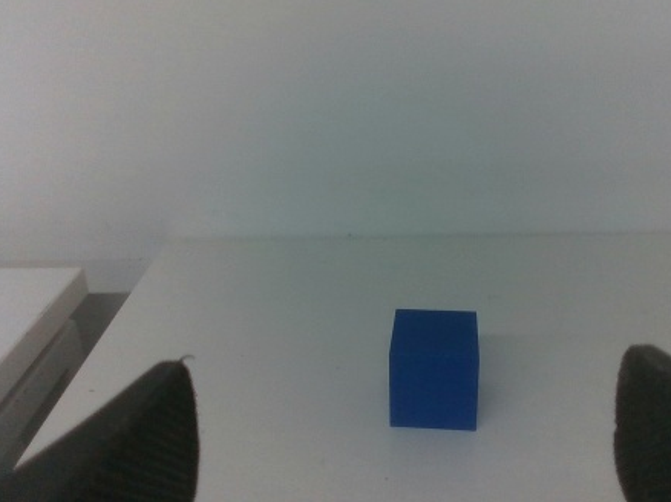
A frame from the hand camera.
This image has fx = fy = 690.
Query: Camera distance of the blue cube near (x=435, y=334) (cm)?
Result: approx. 40.1 cm
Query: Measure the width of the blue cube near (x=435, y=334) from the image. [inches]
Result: approx. 1.9 in
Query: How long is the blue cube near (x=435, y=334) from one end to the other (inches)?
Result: approx. 2.7 in
